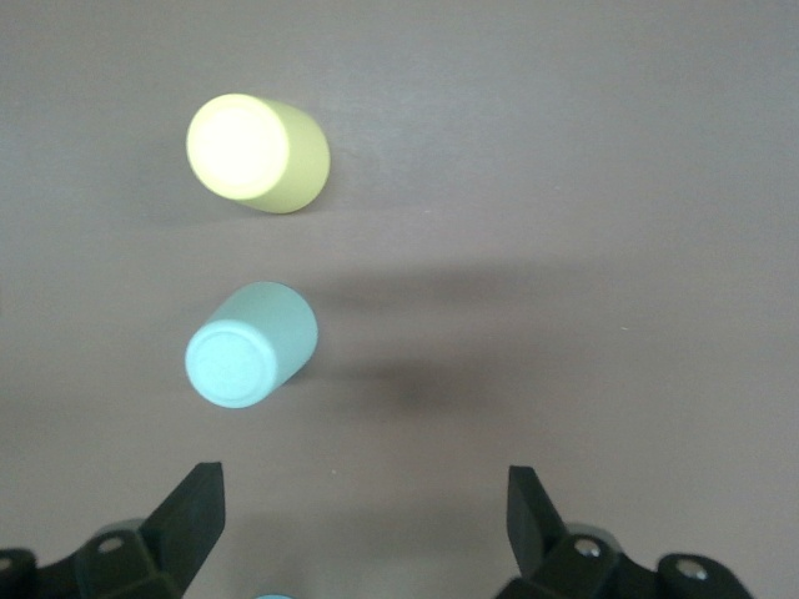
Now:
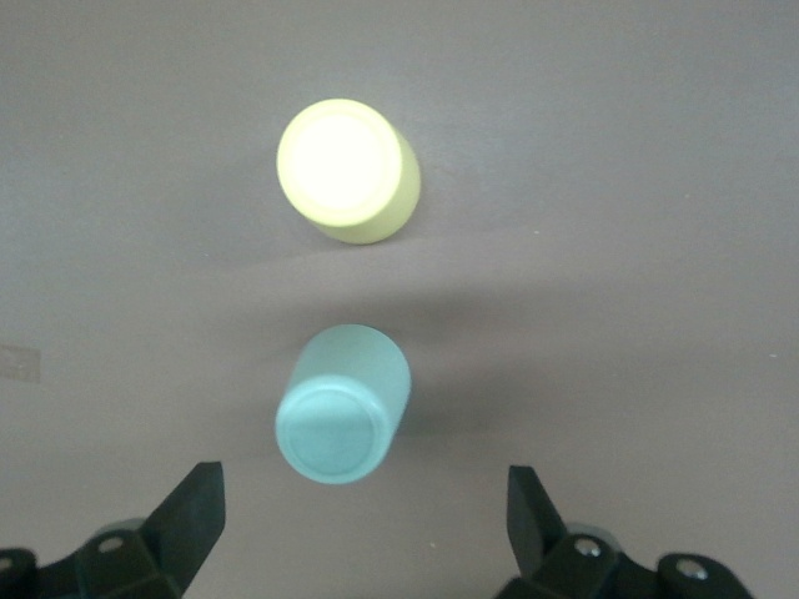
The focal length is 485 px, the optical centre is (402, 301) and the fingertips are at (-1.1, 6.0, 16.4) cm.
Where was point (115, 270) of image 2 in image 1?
[65, 224]
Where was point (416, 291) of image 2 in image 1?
[325, 256]
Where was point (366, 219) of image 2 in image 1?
[261, 193]
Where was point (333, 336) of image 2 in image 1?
[251, 291]
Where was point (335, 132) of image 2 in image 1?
[232, 122]
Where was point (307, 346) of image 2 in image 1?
[230, 298]
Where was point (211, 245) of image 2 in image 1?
[149, 206]
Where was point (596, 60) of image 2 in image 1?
[484, 64]
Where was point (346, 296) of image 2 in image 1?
[265, 257]
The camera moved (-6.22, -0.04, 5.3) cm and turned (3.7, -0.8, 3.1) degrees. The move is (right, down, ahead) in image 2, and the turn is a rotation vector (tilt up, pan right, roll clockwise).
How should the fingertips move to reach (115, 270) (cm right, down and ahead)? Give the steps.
Match in image 1: (65, 224)
Lens distortion: small
Corrected for the turn = (65, 224) rotated by (-3.7, 0.8, -3.1) degrees = (74, 274)
Disparity in x = 74 − 115 = -41 px
Pixels from centre = 74 − 402 = -328 px
Depth = (focal length × move right − pixels from centre × move ahead) ÷ disparity = (485 × (-6.22) − (-328) × 5.3) ÷ (-41) = (-3016.7 − (-1738.4)) ÷ (-41) = -1278.3 ÷ (-41) = 31.2 cm
Right of the camera ≈ -18.7 cm
Down from the camera ≈ -2.0 cm
Offset = (right, down, depth) − fingertips = (-18.7, -2.0, 31.2) − (-1.1, 6.0, 16.4) = (-17.6, -8.0, 14.8) cm
Would closing now pinch that exact spot? no
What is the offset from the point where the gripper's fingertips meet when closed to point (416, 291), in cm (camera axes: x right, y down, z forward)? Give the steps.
Match in image 1: (325, 256)
Lens distortion: small
Corrected for the turn = (325, 256) rotated by (-3.7, 0.8, -3.1) degrees = (331, 292)
Disparity in x = 331 − 416 = -85 px
Pixels from centre = 331 − 402 = -71 px
Depth = (focal length × move right − pixels from centre × move ahead) ÷ disparity = (485 × (-6.22) − (-71) × 5.3) ÷ (-85) = (-3016.7 − (-376.3)) ÷ (-85) = -2640.4 ÷ (-85) = 31.1 cm
Right of the camera = (x − centre x) × depth ÷ focal length = (416 − 402) × 31.1 ÷ 485 = 0.9 cm
Down from the camera = (y − centre y) × depth ÷ focal length = (291 − 301) × 31.1 ÷ 485 = -0.6 cm
Offset = (right, down, depth) − fingertips = (0.9, -0.6, 31.1) − (-1.1, 6.0, 16.4) = (2.0, -6.6, 14.7) cm
Would closing now pinch that exact spot? no
